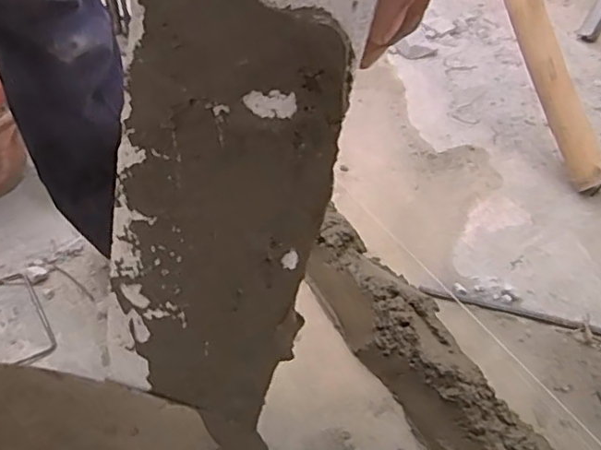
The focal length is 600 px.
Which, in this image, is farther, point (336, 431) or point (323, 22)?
point (336, 431)

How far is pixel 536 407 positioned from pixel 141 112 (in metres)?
0.689

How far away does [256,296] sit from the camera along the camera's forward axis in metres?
0.240

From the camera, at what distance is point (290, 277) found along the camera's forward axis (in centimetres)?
23.3

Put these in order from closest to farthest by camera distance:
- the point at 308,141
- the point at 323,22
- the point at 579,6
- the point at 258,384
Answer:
1. the point at 323,22
2. the point at 308,141
3. the point at 258,384
4. the point at 579,6

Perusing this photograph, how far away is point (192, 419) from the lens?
0.925 feet

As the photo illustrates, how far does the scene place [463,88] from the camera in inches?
47.16

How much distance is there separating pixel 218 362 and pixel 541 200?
34.08 inches

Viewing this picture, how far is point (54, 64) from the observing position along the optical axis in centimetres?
57.5

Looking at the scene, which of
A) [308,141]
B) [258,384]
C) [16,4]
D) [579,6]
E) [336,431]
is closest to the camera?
[308,141]

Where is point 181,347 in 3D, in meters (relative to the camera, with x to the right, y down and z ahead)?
(-0.052, 0.053, 0.262)

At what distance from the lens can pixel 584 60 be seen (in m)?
1.290

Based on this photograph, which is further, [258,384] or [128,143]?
[258,384]

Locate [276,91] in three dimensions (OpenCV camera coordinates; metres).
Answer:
(-0.008, -0.043, 0.194)

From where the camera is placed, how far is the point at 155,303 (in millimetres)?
250

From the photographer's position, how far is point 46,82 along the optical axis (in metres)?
0.580

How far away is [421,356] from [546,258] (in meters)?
0.322

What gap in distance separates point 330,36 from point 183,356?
0.155m

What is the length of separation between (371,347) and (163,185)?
22.90 inches

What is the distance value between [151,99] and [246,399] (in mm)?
144

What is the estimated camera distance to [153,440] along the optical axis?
0.283 metres

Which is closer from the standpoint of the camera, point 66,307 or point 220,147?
point 220,147

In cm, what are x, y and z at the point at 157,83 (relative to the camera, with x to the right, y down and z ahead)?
(-4.7, -4.6, 19.6)
